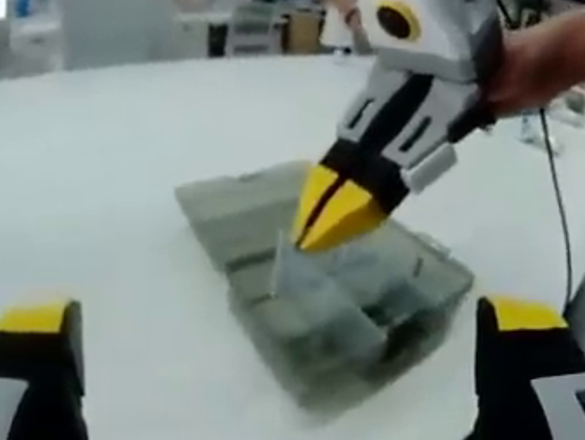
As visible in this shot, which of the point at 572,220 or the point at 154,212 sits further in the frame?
the point at 572,220

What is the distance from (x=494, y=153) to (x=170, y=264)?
1.970 ft

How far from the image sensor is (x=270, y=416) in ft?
0.71

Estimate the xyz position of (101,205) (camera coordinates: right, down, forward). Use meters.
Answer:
(-0.218, -0.009, 0.383)

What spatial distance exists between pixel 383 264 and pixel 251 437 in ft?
0.54

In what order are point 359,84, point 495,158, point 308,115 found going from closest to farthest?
point 495,158 → point 308,115 → point 359,84

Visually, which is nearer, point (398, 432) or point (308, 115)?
point (398, 432)

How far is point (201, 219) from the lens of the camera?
323mm

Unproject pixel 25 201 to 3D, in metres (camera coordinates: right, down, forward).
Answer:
(-0.321, -0.005, 0.360)

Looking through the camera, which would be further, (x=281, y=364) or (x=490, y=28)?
(x=281, y=364)

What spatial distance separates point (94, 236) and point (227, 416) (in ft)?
0.75

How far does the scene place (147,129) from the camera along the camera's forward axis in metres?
0.58

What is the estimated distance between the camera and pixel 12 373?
0.06 metres

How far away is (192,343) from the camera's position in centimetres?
25.7

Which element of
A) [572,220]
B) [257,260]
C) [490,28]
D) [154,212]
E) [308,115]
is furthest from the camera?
[308,115]

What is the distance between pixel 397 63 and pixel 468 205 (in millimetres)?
315

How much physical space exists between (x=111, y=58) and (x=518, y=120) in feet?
4.23

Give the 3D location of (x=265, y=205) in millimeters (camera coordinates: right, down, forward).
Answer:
(-26, -14, 359)

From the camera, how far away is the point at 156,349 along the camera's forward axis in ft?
0.81

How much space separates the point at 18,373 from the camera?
0.207ft

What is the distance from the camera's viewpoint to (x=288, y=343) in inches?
8.62

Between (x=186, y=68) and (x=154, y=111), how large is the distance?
16.54 inches

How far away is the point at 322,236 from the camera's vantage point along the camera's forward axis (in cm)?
19.6
